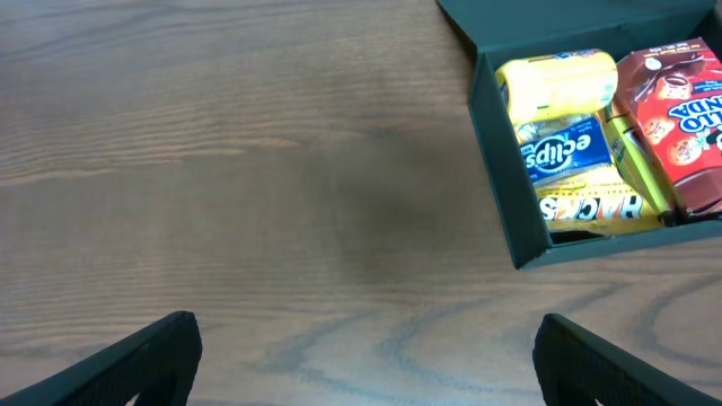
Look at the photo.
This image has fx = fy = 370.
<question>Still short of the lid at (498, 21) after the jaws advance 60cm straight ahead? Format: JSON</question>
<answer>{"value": false}</answer>
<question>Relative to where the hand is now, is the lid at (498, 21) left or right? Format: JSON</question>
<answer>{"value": "right"}</answer>
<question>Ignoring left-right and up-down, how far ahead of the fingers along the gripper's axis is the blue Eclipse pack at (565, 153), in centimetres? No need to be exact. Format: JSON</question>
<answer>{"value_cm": 23}</answer>
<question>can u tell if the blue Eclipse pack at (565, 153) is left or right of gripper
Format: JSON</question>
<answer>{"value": "right"}</answer>
